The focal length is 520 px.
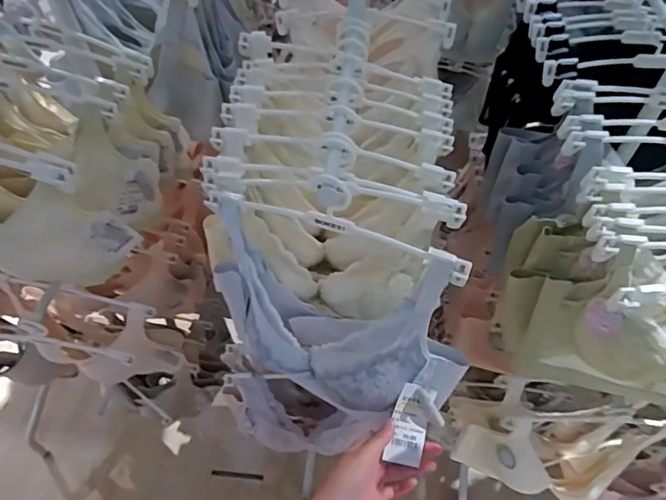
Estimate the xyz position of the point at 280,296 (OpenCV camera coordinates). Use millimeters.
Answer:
(-60, 53, 596)

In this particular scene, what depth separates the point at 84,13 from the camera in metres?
0.811

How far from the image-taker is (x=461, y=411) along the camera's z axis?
89.6 centimetres

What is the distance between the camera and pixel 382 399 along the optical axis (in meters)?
0.568

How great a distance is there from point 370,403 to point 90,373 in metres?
0.582

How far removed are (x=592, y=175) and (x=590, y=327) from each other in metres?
0.161

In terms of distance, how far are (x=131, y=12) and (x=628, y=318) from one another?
3.068ft

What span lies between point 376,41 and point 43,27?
0.504m

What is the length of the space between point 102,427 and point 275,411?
3.153 feet

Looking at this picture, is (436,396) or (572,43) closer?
(436,396)

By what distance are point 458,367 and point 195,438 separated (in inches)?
45.86

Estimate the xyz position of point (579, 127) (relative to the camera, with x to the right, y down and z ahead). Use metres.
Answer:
(0.277, -0.138, 0.581)

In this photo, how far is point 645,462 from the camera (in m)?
1.024

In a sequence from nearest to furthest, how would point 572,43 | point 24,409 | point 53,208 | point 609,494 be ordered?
point 53,208 → point 572,43 → point 609,494 → point 24,409

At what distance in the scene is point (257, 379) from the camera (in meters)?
0.743

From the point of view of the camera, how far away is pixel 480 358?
3.019 ft

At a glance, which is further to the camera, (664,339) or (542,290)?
(542,290)

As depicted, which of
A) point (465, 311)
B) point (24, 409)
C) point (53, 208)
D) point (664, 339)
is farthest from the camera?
point (24, 409)

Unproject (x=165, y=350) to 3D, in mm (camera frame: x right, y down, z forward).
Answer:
(-293, 176, 902)

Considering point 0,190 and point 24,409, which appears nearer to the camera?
point 0,190

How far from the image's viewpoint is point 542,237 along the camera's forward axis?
2.008 feet

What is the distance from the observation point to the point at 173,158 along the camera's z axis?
30.79 inches

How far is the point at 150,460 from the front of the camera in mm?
1473
